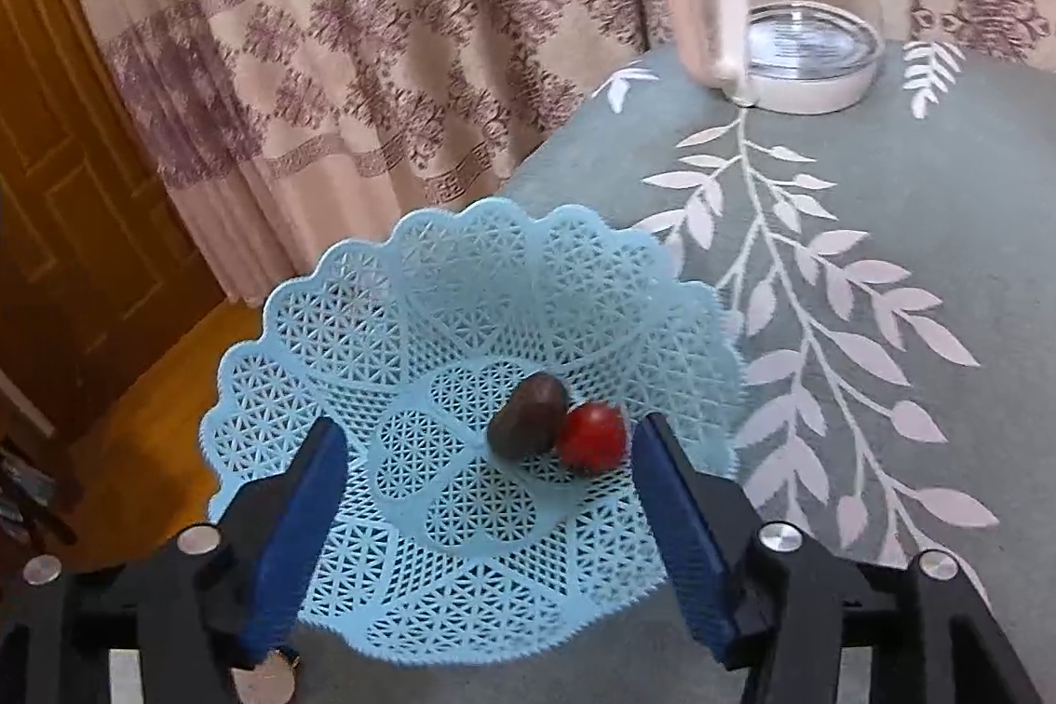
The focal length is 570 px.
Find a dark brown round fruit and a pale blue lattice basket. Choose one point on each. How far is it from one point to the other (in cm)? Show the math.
Dark brown round fruit: at (522, 430), depth ≈ 22.1 cm
Pale blue lattice basket: at (455, 552), depth ≈ 21.4 cm
Difference across the image ≈ 5.8 cm
Depth difference = 22.1 - 21.4 = 0.7 cm
Total distance = sqrt(difference across the image^2 + depth difference^2) = sqrt(5.8^2 + 0.7^2) = 5.8 cm
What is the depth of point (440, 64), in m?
0.83
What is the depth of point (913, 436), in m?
0.19
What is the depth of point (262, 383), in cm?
24.5
